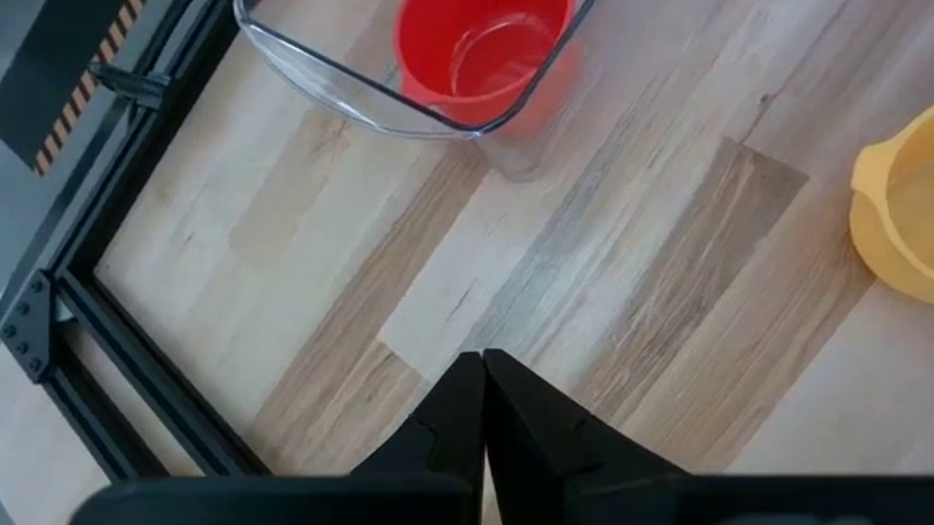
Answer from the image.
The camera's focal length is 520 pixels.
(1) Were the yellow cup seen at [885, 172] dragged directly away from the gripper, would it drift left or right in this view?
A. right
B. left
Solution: A. right
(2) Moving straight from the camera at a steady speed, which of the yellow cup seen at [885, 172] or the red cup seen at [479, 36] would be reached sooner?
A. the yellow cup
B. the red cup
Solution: A. the yellow cup
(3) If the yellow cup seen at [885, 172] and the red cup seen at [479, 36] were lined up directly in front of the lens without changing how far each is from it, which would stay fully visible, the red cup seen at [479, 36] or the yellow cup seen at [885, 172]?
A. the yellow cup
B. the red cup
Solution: A. the yellow cup
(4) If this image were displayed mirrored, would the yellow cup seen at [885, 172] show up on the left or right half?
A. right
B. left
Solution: B. left
